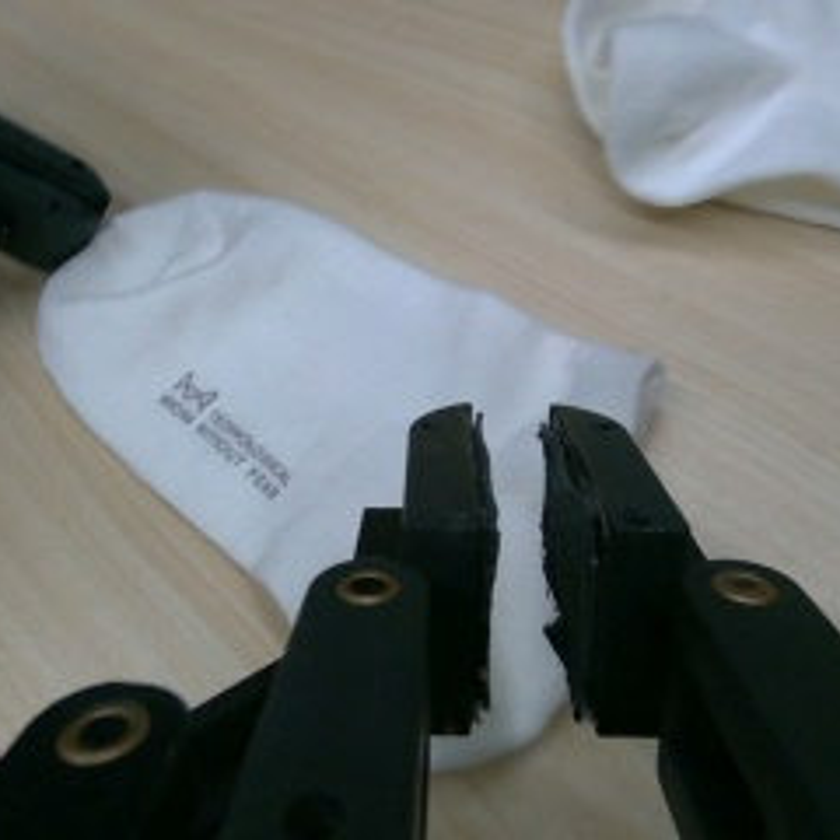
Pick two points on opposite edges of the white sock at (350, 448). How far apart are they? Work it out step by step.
Real size ≈ 8.5 cm
Edge pixels: (239, 563), (498, 297)
Size in pixels = √((498 - 239)² + (563 - 297)²) = 371 px
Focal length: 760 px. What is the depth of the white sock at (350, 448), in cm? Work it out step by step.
Depth = focal length · real size / size in pixels = 760 · 8.5 / 371 = 17.4 cm
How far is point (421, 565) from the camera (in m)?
0.071
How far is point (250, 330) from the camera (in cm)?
19.1
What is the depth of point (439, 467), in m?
0.079
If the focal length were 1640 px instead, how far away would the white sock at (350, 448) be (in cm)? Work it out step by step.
Depth = focal length · real size / size in pixels = 1640 · 8.5 / 371 = 37.6 cm
